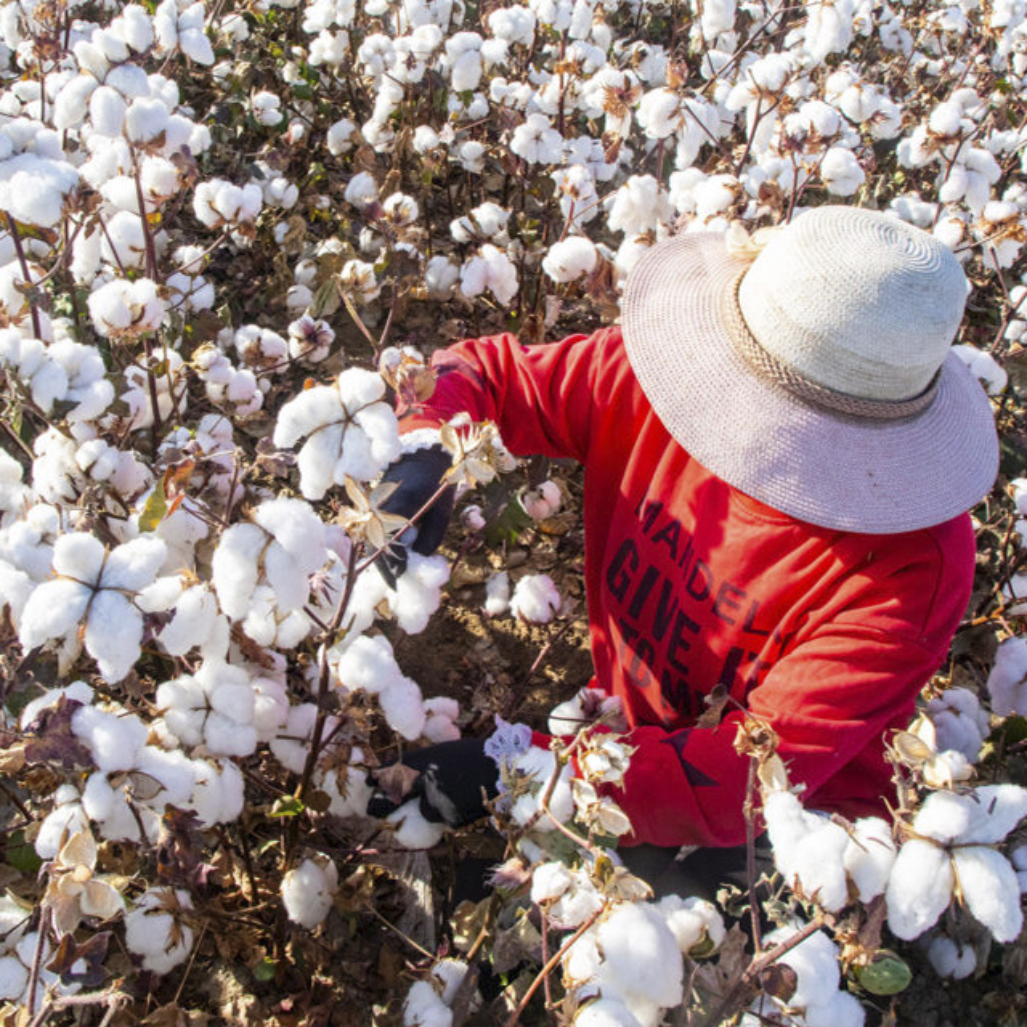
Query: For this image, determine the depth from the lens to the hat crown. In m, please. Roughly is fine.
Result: The hat crown sits about 1.3 m away.
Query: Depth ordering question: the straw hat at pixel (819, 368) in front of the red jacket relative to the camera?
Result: Yes.
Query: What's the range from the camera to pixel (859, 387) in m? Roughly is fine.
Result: About 1.3 m from the camera.
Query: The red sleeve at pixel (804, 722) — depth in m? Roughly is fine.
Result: The camera is 1.4 m from the red sleeve at pixel (804, 722).
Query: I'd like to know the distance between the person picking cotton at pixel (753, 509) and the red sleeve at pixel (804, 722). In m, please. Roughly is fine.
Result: ~0.2 m
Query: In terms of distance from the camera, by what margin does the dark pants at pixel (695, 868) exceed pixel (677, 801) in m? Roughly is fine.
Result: My estimate is 0.2 m.
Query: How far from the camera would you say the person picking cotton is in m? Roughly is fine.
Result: It's roughly 1.5 m from the lens.
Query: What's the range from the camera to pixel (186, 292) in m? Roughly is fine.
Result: I'd estimate 1.9 m.
